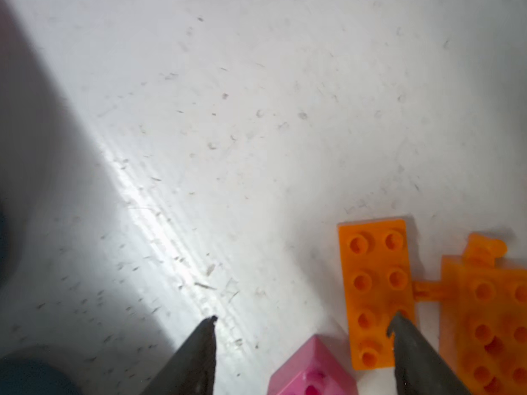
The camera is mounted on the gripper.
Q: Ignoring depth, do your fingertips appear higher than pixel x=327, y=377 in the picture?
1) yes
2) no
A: 1) yes
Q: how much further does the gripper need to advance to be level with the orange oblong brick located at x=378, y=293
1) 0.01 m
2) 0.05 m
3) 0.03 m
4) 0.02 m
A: 3) 0.03 m
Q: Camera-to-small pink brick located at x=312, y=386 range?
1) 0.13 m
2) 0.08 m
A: 1) 0.13 m
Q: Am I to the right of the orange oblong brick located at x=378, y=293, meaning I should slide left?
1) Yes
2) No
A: 2) No
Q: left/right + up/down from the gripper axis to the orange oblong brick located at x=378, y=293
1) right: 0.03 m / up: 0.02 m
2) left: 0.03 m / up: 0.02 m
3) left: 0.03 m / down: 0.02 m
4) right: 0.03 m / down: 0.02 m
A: 4) right: 0.03 m / down: 0.02 m
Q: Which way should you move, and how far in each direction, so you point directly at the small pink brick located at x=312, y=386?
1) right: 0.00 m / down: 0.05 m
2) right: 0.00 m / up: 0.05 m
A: 1) right: 0.00 m / down: 0.05 m
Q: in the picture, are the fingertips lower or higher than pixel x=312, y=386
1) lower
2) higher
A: 2) higher
